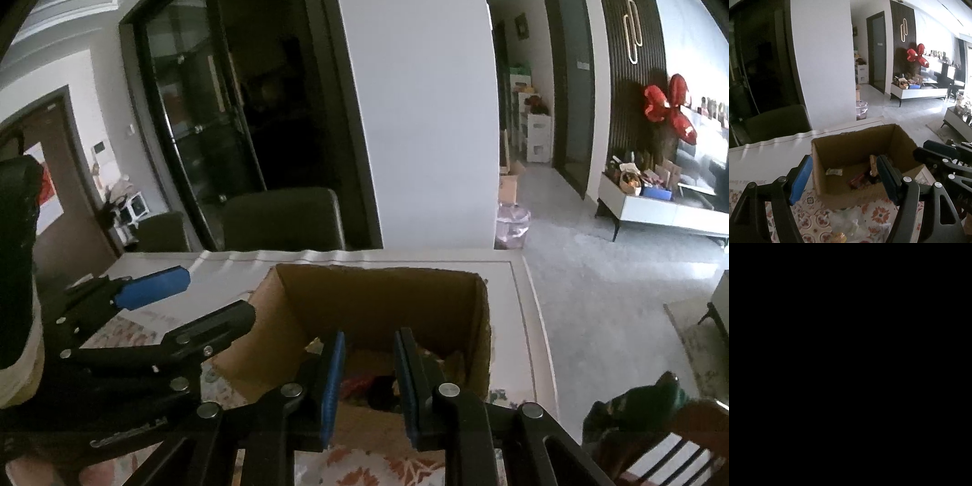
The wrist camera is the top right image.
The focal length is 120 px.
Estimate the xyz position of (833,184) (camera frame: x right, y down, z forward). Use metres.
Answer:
(-0.051, 0.190, 0.308)

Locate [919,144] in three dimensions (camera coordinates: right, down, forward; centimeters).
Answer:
(97.0, 30.7, 137.2)

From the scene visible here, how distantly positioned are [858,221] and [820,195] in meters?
0.170

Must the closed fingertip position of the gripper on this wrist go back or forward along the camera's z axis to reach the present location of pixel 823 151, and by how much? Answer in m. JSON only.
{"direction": "forward", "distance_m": 0.165}

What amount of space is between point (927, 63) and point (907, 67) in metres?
0.510

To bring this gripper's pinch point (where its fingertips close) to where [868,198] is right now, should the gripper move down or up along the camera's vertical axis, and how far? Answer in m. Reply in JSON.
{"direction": "down", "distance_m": 0.139}

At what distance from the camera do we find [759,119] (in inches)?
19.47

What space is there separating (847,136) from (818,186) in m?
0.142

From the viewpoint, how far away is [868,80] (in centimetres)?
339.6

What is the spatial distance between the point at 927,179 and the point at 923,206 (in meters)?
0.099

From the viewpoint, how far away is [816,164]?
0.229 m

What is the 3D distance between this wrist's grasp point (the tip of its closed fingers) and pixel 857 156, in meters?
0.226

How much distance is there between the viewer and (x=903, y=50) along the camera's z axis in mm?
1884

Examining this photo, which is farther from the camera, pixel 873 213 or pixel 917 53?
pixel 917 53

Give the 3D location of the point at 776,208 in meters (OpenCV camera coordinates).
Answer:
(-0.043, 0.051, 0.042)

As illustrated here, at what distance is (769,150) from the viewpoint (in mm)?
432

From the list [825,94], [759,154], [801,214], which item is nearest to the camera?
[801,214]

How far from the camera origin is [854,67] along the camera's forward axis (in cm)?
118.0

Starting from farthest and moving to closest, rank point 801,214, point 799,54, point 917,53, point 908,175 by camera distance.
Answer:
point 917,53, point 799,54, point 801,214, point 908,175

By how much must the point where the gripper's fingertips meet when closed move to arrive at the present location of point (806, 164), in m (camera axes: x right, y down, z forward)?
(-0.033, -0.002, -0.034)

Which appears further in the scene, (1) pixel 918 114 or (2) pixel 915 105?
(2) pixel 915 105

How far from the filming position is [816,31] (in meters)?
0.833

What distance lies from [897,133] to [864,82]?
11.095 ft

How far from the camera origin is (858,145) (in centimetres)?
31.4

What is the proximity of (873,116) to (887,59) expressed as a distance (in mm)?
1361

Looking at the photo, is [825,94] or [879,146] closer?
[879,146]

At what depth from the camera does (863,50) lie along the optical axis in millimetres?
3108
